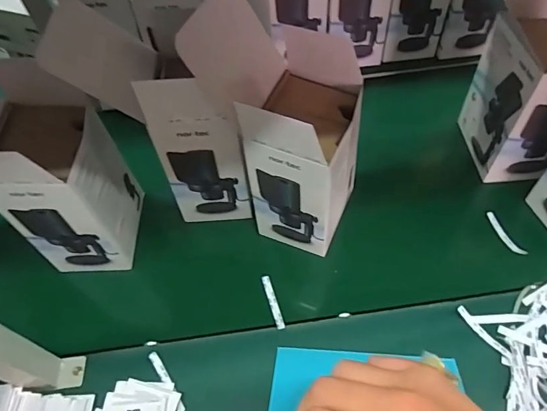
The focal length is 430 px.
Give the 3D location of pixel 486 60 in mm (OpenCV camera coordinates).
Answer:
(342, -233, 676)

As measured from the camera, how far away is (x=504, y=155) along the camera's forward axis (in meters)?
0.679

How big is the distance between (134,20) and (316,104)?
0.382 meters

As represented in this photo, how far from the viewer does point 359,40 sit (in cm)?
85.8

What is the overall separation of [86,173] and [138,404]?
0.305 metres

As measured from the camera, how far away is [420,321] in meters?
0.616

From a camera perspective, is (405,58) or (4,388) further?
(405,58)

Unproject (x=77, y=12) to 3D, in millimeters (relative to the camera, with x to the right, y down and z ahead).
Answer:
(-234, -230, 514)

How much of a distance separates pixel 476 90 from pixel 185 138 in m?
0.504

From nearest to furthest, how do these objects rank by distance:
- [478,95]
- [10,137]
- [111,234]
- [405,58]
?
[10,137]
[111,234]
[478,95]
[405,58]

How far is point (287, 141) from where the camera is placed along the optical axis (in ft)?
1.579

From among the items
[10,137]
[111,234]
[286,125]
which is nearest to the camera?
[286,125]

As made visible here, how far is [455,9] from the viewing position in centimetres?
81.6

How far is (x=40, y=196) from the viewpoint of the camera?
0.528 metres

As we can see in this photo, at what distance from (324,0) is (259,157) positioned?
43.0 centimetres

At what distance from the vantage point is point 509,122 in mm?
633

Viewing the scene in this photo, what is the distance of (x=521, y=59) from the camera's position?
585 millimetres

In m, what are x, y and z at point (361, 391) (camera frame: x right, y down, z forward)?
(0.049, 0.104, 0.241)

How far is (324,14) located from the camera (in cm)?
81.8

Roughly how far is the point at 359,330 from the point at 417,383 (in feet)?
1.301

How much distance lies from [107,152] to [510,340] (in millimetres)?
617

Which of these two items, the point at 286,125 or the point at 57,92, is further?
the point at 57,92

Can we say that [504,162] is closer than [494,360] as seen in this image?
No
